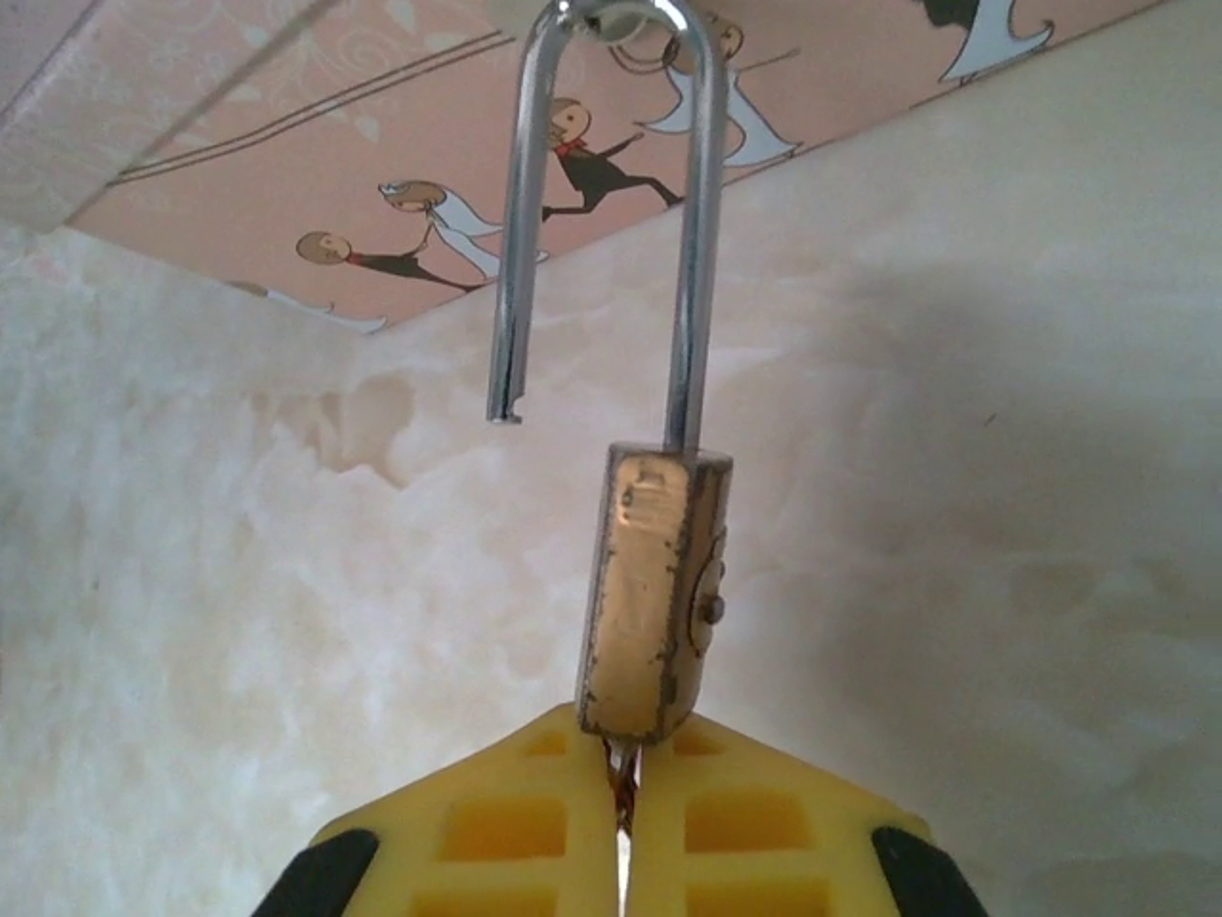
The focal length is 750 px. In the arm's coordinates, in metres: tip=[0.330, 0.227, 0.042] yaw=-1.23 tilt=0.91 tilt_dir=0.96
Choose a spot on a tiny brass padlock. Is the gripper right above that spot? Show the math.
Tiny brass padlock: at (652, 593)
Spot straight below the gripper: (734, 731)
Gap right in the image: about 0.020 m, after correcting for the viewing angle (in raw pixels, the point is left of the landing spot)
Gap up in the image: about 0.017 m
Image right, in the arm's axes = (cos(yaw), sin(yaw)) = (cos(-1.23), sin(-1.23)) = (0.334, -0.942)
Image up, in the arm's axes = (-sin(yaw), cos(yaw)) = (0.942, 0.334)
Move = gap right * image right + gap up * image up = 0.020 * (0.334, -0.942) + 0.017 * (0.942, 0.334) = (0.023, -0.013) m
Target = tip + move = (0.330, 0.227) + (0.023, -0.013) = (0.353, 0.214) m
Length of the move = sqrt(0.023^2 + (-0.013)^2) = 0.026 m
Lined up (within 0.02 m)? 0.026 >= 0.02, so no
